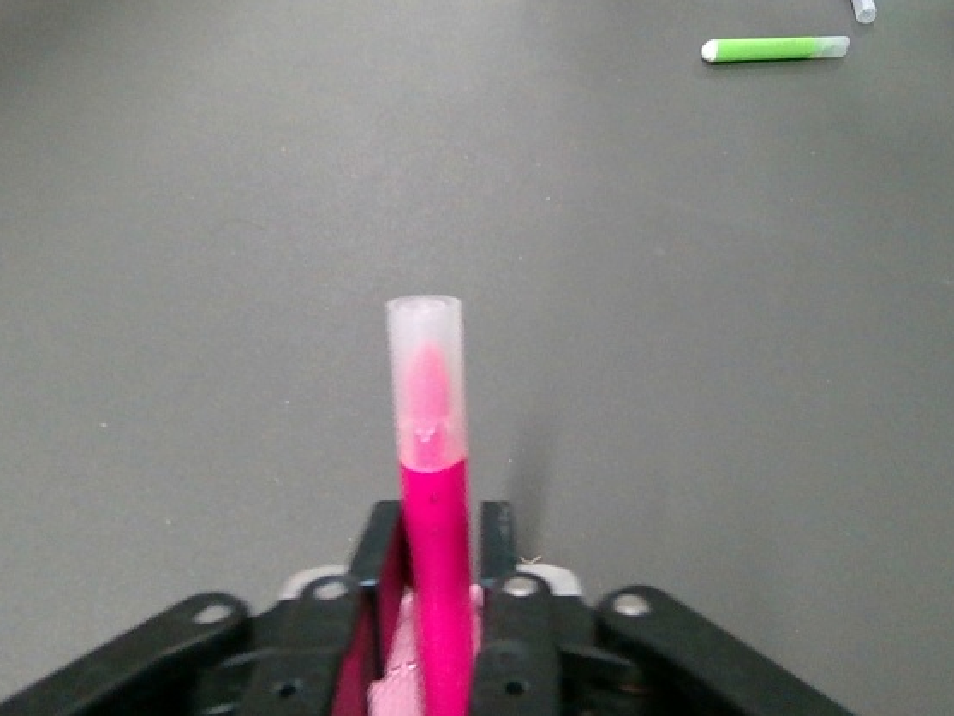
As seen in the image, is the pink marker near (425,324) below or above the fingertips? above
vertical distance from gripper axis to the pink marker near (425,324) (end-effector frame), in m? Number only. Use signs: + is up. 0.063
